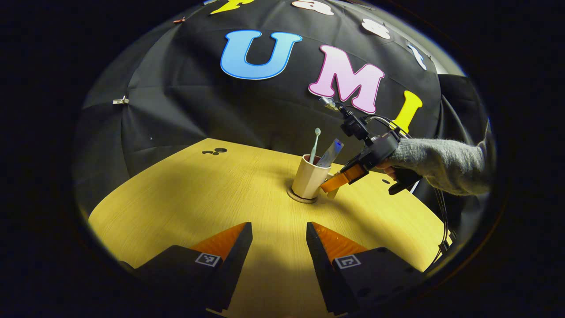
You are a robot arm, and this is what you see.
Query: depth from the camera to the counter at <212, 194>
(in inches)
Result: 11.7 inches.
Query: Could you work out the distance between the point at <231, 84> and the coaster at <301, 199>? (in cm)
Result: roughly 55.8 centimetres
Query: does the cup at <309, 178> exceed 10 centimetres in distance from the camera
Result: yes
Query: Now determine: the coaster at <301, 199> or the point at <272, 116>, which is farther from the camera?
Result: The point at <272, 116>, I'd say.
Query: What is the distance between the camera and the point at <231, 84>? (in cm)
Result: It's about 47.5 centimetres away.
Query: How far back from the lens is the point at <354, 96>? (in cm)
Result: 50.9 centimetres, roughly.
